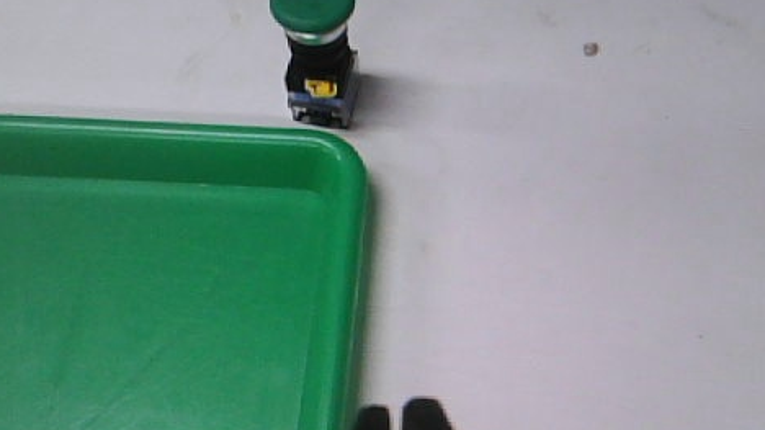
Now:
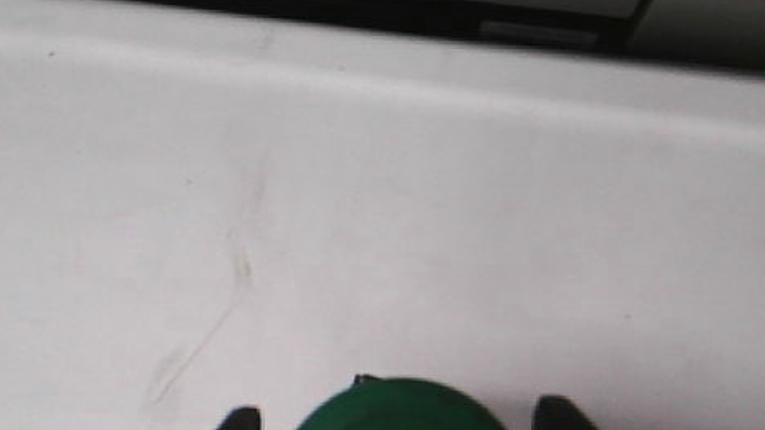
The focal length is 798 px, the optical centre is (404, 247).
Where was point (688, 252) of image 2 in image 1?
[483, 1]
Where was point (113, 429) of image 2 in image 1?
[162, 86]
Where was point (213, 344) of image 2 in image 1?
[218, 50]
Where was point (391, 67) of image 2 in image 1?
out of view
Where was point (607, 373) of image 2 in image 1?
[438, 54]
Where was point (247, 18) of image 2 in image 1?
out of view
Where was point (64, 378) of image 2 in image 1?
[134, 66]
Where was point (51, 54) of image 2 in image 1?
out of view
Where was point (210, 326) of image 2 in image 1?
[216, 42]
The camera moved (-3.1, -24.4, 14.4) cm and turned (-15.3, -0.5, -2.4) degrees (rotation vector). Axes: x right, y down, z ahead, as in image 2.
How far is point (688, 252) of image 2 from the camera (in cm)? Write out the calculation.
Match in image 1: (483, 1)
Lens distortion: small
With the camera's turn undone = (483, 1) rotated by (15.3, 0.5, 2.4) degrees = (517, -256)
Parallax in y = -256 - 252 = -508 px
Pixels from centre = -256 - 247 = -503 px
Depth = (focal length * move down - pixels from centre * move ahead) / parallax = (798 * (-24.4) - (-503) * 14.4) / (-508) = (-19471.2 - (-7243.2)) / (-508) = -12228 / (-508) = 24.1 cm
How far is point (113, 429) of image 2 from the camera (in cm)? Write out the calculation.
Match in image 1: (162, 86)
Lens distortion: small
With the camera's turn undone = (162, 86) rotated by (15.3, 0.5, 2.4) degrees = (158, -165)
Parallax in y = -165 - 429 = -594 px
Pixels from centre = -165 - 247 = -412 px
Depth = (focal length * move down - pixels from centre * move ahead) / parallax = (798 * (-24.4) - (-412) * 14.4) / (-594) = (-19471.2 - (-5932.8)) / (-594) = -13538.4 / (-594) = 22.8 cm
